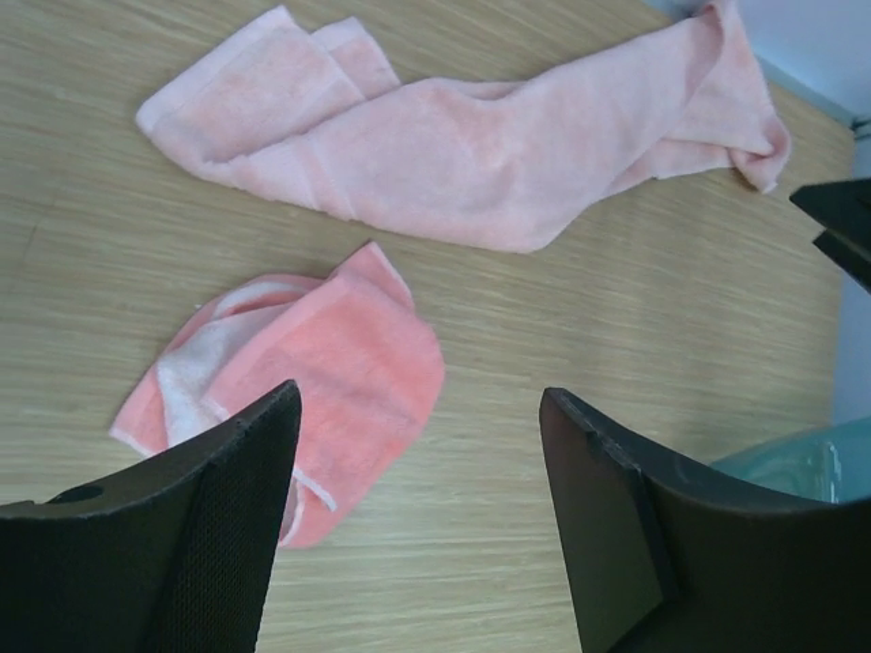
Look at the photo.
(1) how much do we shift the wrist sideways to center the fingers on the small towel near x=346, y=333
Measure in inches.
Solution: Maybe 2.3 inches left.
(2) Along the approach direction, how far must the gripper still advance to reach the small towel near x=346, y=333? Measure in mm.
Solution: 151 millimeters from the fingertips.
